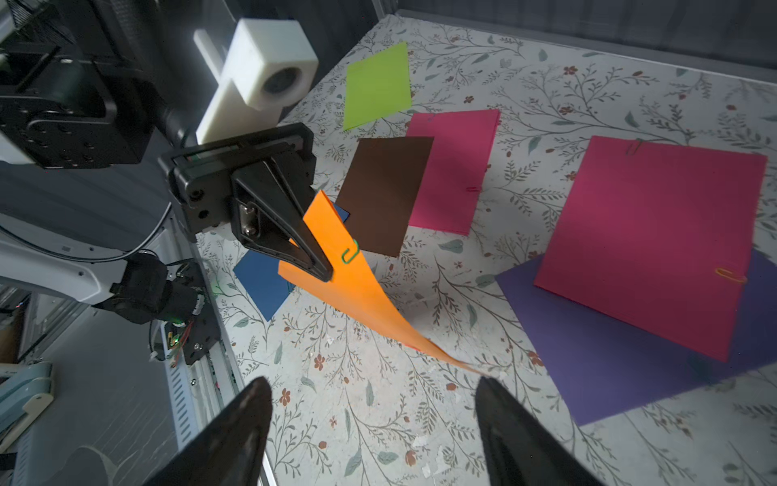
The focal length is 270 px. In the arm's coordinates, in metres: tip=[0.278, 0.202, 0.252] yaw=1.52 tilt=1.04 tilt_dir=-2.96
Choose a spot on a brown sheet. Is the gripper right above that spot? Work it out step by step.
Brown sheet: pixel (381, 184)
Where the gripper would land: (459, 406)
Error right in the picture ≈ -0.085 m
Error up in the picture ≈ 0.304 m
Picture right, in the arm's axes = (cos(yaw), sin(yaw)) = (cos(1.52), sin(1.52)) = (0.051, 0.999)
Picture up, in the arm's axes = (-sin(yaw), cos(yaw)) = (-0.999, 0.051)
Move = error right × picture right + error up × picture up = -0.085 × (0.051, 0.999) + 0.304 × (-0.999, 0.051) = (-0.308, -0.069) m
Goal = tip + move = (0.278, 0.202) + (-0.308, -0.069) = (-0.030, 0.133) m
Length of the move = √((-0.308)² + (-0.069)²) = 0.316 m
Lined up (within 0.02 m)? 0.316 ≥ 0.02, so no
